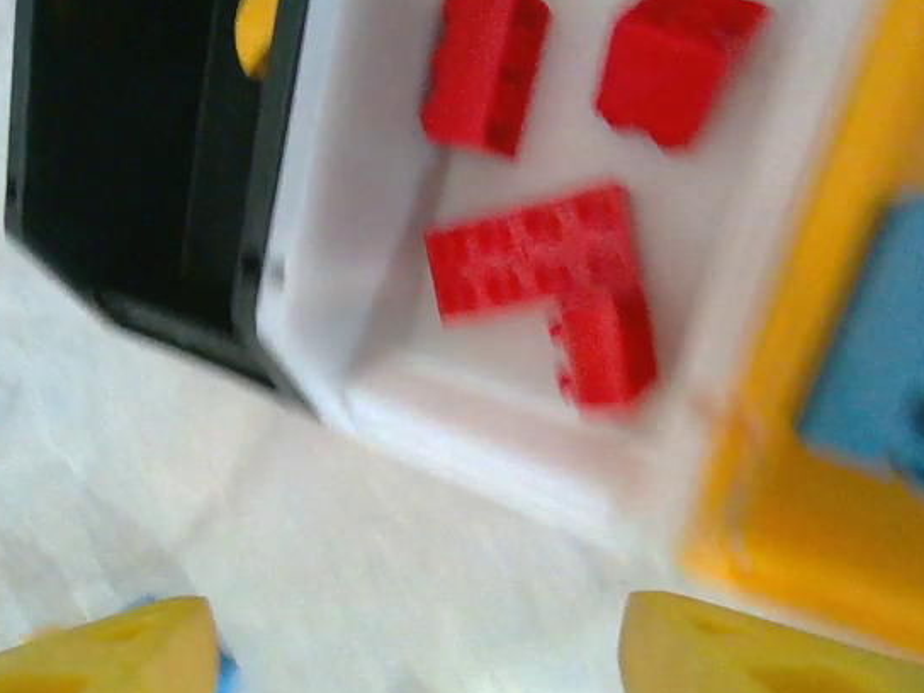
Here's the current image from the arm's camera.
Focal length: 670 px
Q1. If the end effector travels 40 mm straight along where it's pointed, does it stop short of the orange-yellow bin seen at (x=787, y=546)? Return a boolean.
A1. True

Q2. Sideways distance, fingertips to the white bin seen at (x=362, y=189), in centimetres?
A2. 1.5 cm left

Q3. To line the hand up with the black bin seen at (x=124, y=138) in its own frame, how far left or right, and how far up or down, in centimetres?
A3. 11.1 cm left, then 4.2 cm up

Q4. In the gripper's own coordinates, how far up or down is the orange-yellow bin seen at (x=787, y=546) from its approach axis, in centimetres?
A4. 4.0 cm down

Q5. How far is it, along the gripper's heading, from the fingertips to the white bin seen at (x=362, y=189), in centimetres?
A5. Approx. 13.2 cm

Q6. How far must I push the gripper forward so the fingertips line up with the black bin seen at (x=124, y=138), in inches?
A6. Approx. 8.0 in

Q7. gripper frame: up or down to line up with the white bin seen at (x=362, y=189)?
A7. Up

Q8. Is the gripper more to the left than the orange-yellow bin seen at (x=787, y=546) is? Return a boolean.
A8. True

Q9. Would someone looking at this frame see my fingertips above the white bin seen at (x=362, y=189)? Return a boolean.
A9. False

